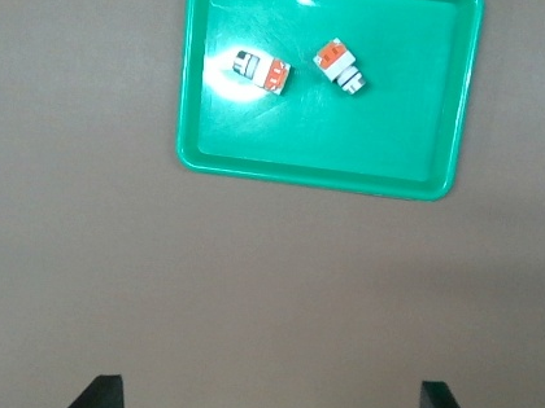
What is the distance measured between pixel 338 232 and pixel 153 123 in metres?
0.270

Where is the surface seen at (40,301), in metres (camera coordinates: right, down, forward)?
(-0.315, 0.133, 0.699)

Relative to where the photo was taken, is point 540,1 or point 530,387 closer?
point 540,1

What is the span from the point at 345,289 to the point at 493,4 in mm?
390

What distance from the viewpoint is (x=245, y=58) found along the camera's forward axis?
594mm

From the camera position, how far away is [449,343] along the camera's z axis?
65.0cm

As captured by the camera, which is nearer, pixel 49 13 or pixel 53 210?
pixel 49 13

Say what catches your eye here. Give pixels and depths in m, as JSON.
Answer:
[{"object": "green tray", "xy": [210, 152], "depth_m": 0.643}]

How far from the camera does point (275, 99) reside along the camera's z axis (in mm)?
624

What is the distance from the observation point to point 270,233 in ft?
2.135

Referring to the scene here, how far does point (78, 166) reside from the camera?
2.173ft

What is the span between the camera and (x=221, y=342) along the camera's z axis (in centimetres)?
68.3

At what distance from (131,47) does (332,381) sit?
505 mm

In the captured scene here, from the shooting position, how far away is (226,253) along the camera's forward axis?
661 mm

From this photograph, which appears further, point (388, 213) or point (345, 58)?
point (388, 213)

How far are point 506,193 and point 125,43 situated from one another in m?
0.507

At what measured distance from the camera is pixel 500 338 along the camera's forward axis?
641 mm

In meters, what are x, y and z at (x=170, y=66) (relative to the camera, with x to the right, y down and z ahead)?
(-0.124, -0.168, 0.630)
